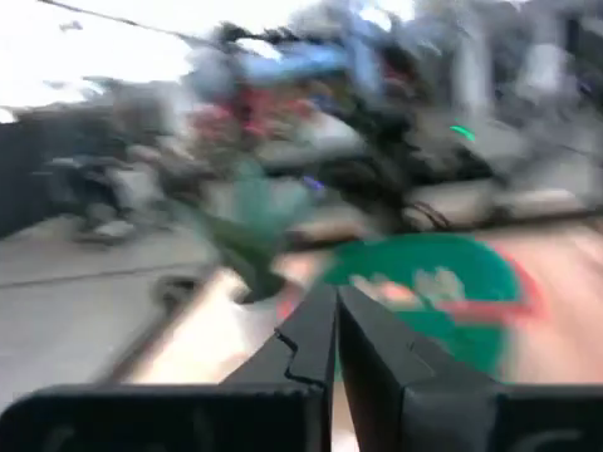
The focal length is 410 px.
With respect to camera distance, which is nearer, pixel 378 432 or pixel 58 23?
pixel 378 432

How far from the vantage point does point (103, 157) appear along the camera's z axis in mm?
4101

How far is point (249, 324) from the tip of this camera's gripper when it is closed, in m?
0.42

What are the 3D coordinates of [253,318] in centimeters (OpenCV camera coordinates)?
(-6.0, 11.5, 50.6)

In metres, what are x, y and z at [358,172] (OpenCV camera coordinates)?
(0.086, -0.080, 0.616)

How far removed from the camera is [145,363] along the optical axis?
0.53 m

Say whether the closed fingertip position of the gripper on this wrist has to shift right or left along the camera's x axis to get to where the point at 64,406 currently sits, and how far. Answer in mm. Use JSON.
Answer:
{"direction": "left", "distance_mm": 29}

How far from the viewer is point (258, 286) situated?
0.50 meters

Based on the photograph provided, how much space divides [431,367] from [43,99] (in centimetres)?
473.3

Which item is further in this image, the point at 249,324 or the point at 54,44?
the point at 54,44

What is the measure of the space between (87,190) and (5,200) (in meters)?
0.80

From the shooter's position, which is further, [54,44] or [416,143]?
[54,44]

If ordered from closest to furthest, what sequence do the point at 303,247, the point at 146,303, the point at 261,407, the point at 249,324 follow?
the point at 261,407
the point at 249,324
the point at 303,247
the point at 146,303

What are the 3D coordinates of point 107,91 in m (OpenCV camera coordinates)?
(-1.898, -1.320, 3.948)

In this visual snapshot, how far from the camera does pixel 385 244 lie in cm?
50.8

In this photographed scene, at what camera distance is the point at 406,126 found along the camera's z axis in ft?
1.97

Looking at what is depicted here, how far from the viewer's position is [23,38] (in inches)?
146.39

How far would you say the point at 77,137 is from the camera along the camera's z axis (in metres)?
4.02

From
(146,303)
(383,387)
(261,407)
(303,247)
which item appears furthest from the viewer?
(146,303)

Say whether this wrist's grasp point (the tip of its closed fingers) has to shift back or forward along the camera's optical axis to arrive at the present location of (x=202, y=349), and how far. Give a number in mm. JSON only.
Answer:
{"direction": "forward", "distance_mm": 427}

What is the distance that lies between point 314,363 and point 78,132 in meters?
4.62

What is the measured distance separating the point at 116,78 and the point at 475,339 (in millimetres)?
4338

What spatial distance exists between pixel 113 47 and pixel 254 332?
421.3cm

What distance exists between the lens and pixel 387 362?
0.212 feet

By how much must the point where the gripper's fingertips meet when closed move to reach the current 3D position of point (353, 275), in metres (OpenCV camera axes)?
(0.058, 0.044, 0.415)

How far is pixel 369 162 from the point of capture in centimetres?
61.0

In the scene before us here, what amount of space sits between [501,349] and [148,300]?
2677 millimetres
